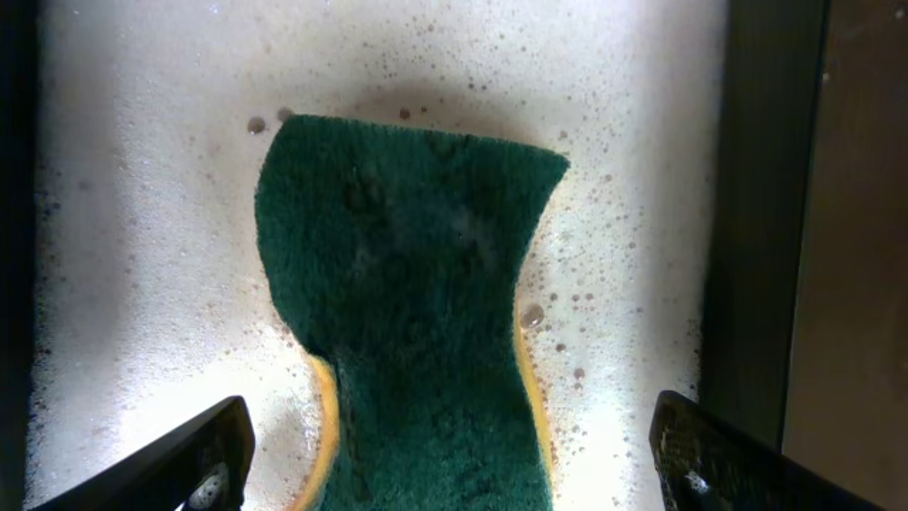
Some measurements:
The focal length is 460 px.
- What vertical offset, in the gripper frame, lies between the green sponge seen at (413, 286) and the gripper's approach axis, in metres? Roughly is fine.
- For the arm to point straight at the green sponge seen at (413, 286), its up/down shift in the gripper's own frame is 0.02 metres up.
